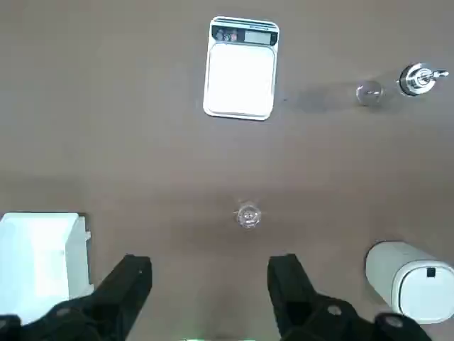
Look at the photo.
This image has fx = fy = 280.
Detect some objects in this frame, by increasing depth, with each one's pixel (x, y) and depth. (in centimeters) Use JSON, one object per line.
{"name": "white plastic box", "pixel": [417, 285], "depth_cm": 53.8}
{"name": "white digital scale", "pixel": [241, 66], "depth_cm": 57.3}
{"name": "small clear glass", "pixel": [369, 93], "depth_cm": 59.5}
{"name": "white plastic box", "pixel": [44, 261], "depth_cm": 60.3}
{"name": "small clear glass", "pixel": [248, 216], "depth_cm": 62.9}

